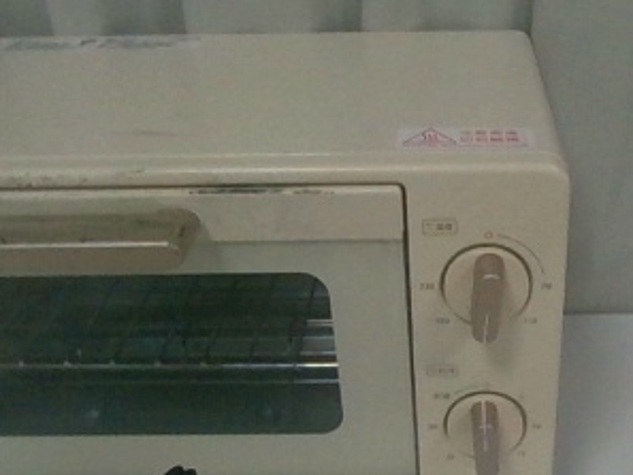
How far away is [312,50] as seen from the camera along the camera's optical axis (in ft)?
1.551

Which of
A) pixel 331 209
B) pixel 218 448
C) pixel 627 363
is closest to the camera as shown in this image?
pixel 331 209

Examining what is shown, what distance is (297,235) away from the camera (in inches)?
13.37

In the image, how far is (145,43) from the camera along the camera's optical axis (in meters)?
0.503

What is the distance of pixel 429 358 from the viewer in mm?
364

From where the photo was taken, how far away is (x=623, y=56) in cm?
48.1

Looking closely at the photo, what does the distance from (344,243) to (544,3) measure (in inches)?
8.72

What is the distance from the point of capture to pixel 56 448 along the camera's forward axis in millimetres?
423

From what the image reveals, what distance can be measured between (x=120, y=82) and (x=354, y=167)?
0.165m

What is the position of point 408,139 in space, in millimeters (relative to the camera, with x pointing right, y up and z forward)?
(38, 40, 347)

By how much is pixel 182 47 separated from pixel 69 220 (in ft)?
0.594

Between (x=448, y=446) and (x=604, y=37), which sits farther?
(x=604, y=37)

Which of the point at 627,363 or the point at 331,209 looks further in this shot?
the point at 627,363

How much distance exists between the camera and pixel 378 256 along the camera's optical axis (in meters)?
0.343

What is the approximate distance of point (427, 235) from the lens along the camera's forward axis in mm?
334

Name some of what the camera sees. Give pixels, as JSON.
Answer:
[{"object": "oven", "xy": [165, 275]}]

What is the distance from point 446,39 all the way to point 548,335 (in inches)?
8.02

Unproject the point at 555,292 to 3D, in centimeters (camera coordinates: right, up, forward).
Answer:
(9.8, -2.3, 33.9)
